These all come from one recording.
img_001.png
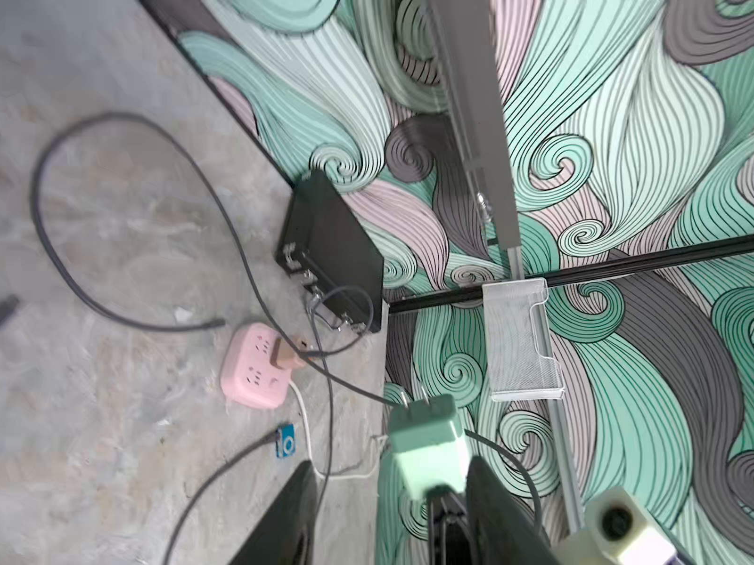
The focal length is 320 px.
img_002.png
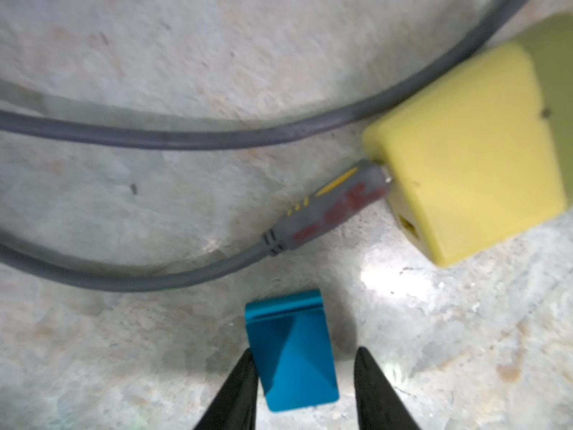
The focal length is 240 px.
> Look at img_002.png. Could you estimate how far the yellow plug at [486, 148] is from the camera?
approximately 5.5cm
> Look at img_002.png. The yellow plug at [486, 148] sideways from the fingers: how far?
right 4.2cm
